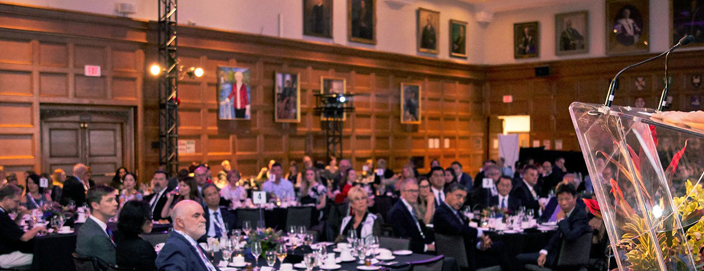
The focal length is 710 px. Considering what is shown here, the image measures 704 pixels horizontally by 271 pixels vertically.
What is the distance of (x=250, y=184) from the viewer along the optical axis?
1221 centimetres

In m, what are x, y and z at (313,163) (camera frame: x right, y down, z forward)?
(-0.83, 0.61, 15.42)

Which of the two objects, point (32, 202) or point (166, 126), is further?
point (166, 126)

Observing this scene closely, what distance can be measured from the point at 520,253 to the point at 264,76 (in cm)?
849

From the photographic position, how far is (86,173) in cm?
1139

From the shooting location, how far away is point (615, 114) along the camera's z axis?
6.02ft

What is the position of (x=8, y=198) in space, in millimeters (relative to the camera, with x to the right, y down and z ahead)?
(-3493, 637, 7373)

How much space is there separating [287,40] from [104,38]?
401 cm

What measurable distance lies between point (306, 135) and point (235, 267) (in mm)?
10125

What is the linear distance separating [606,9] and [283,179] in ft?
34.6

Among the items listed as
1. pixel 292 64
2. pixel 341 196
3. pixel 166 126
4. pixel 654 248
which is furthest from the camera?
pixel 292 64

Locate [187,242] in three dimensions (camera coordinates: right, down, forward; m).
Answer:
(-1.02, 0.67, 4.48)

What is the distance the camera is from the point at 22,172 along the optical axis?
11.4 metres

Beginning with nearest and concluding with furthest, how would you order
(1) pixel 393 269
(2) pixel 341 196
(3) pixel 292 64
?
(1) pixel 393 269
(2) pixel 341 196
(3) pixel 292 64

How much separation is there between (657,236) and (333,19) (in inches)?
568

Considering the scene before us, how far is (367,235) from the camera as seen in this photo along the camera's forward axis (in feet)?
22.0

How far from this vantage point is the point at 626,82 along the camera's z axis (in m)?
17.8

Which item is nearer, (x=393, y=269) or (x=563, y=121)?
(x=393, y=269)

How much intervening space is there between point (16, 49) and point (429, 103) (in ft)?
33.9

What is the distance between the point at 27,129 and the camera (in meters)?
11.4

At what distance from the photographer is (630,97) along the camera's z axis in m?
17.9

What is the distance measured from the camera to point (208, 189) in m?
7.36
